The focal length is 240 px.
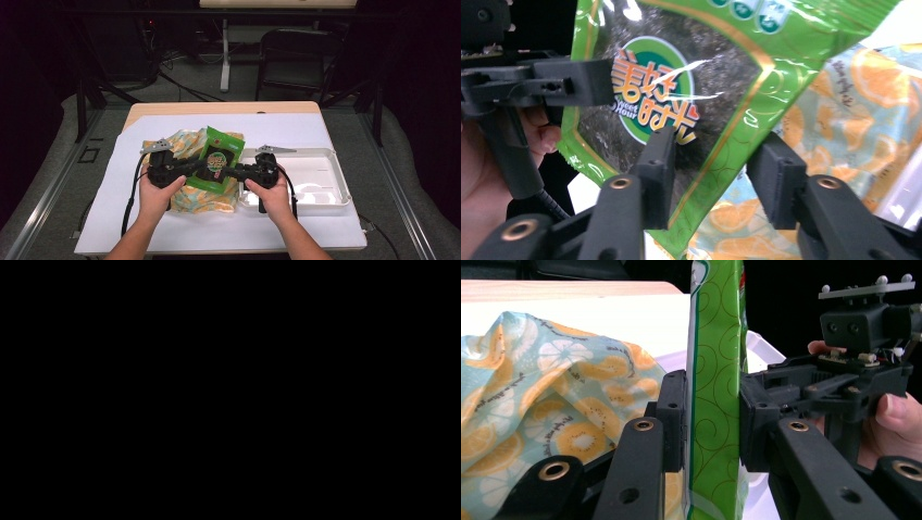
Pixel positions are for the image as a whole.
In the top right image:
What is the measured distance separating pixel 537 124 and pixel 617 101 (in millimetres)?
88

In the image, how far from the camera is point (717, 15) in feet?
0.334

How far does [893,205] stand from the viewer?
138mm

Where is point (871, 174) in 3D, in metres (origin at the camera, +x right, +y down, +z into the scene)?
(0.091, 0.023, 0.119)

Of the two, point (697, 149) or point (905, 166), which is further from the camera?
point (905, 166)

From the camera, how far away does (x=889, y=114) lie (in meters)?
0.138

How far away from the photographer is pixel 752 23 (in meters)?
0.097

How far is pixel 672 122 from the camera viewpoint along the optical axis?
0.115 m

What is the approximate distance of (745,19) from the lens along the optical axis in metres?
0.098

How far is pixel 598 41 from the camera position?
12.7cm

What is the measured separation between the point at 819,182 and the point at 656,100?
0.268ft

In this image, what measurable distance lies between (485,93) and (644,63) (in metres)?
0.075

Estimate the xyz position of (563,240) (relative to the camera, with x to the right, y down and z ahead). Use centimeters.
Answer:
(-3.4, 3.0, 6.2)

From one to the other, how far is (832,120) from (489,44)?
25.2cm

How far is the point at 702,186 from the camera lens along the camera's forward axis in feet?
0.322

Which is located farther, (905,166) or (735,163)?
(905,166)

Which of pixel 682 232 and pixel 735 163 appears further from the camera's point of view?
pixel 682 232
